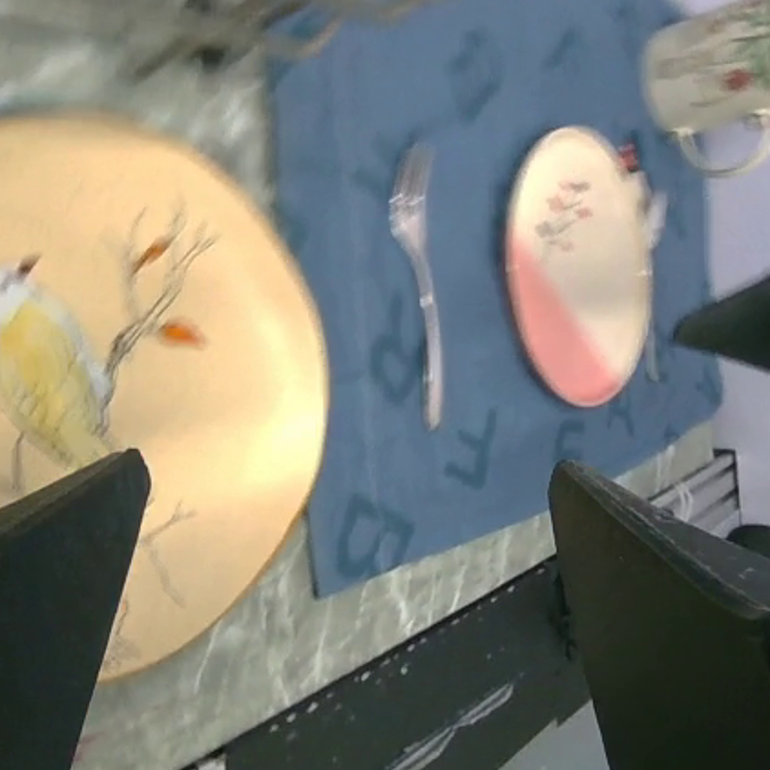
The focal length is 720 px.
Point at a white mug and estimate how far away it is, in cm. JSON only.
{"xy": [721, 68], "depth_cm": 61.0}
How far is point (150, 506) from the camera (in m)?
0.288
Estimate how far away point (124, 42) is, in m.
0.299
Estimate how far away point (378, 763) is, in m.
0.400
